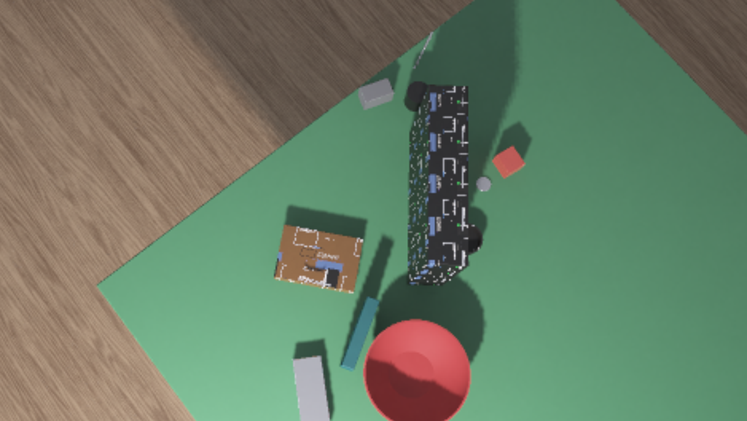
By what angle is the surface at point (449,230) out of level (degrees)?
0

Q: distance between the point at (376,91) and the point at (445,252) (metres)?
0.30

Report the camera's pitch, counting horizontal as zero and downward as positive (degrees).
76

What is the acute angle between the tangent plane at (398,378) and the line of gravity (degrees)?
89

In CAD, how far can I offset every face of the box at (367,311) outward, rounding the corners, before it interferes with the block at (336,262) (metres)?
0.02

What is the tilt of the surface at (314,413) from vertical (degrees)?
90

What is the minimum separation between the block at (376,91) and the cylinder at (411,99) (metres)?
0.02

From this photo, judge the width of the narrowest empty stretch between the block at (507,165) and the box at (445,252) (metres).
0.07

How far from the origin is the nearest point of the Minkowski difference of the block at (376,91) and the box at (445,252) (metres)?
0.05

